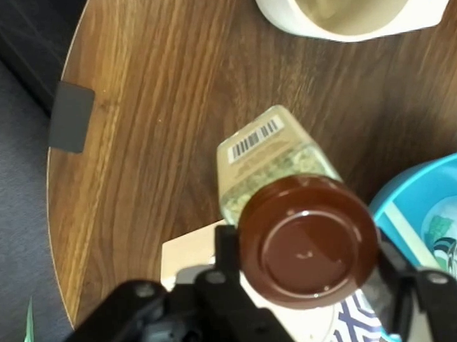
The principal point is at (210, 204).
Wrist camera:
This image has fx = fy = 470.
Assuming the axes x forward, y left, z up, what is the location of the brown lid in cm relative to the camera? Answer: (14.5, -3.0, -0.8)
